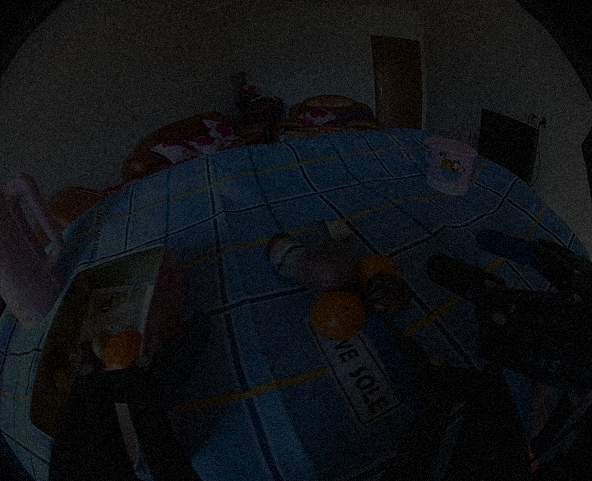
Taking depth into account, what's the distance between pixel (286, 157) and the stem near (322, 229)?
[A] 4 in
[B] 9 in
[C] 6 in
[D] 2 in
[B] 9 in
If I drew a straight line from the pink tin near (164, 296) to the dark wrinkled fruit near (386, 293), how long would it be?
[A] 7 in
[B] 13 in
[A] 7 in
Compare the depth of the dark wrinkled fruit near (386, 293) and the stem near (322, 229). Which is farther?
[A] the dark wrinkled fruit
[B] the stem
[B] the stem
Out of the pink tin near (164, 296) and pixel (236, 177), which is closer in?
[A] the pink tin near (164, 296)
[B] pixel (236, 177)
[A] the pink tin near (164, 296)
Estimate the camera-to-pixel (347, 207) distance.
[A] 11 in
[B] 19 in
[A] 11 in
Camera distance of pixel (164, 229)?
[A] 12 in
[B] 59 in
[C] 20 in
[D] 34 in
[A] 12 in
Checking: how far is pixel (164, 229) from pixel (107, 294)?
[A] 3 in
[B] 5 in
[B] 5 in
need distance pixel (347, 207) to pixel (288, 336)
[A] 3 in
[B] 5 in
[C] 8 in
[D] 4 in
[C] 8 in
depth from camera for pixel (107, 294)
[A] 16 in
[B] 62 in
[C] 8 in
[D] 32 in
[C] 8 in
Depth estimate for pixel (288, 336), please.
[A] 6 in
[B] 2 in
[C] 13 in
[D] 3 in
[A] 6 in
